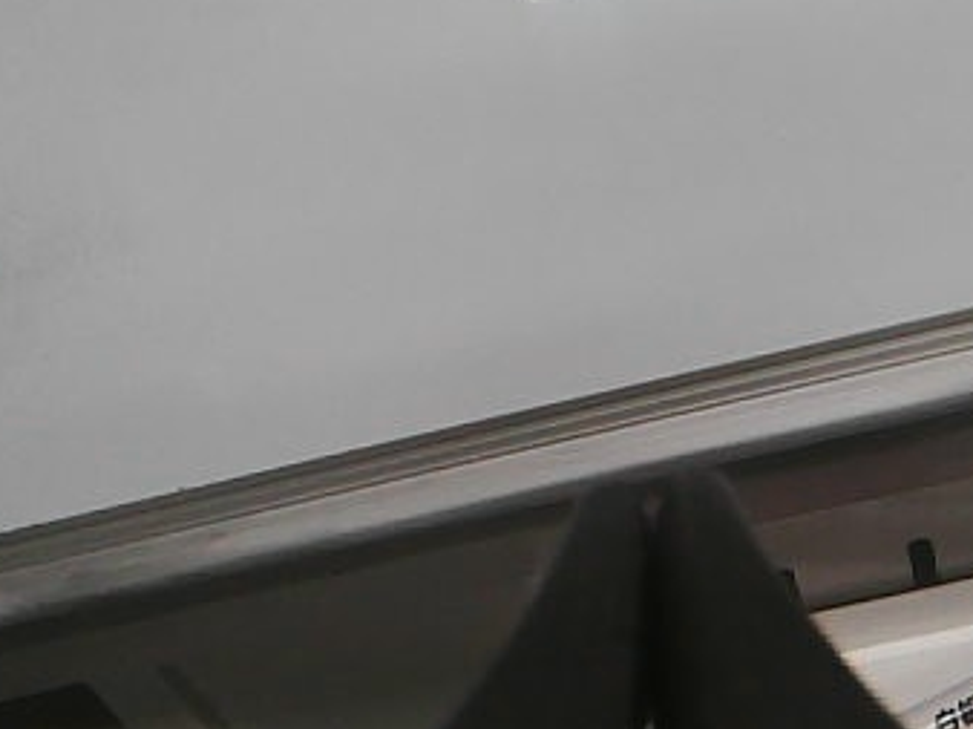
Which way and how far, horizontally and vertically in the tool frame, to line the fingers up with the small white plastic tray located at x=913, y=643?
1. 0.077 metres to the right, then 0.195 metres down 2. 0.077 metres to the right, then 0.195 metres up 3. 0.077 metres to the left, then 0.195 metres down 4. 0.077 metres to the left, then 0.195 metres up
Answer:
1.
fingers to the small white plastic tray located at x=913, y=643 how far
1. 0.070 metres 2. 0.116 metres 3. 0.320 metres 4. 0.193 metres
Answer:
3.
